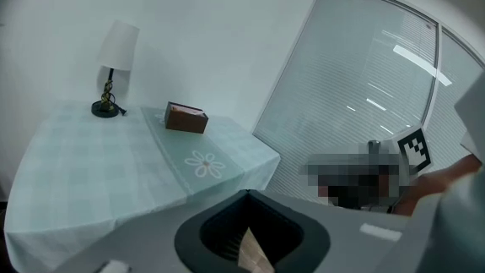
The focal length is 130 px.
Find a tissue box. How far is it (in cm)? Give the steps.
Pixel: (186, 117)
Edges: (165, 114), (206, 124)
Span in pixels = √((206 - 165)² + (124 - 114)²) = 42 px
Physical span ≈ 20.1 cm
Distance = focal length · physical span / span in pixels = 130 · 20.1 / 42 = 62.2 cm
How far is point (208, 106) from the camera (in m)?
0.965
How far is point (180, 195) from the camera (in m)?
0.292
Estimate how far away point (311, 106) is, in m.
0.848
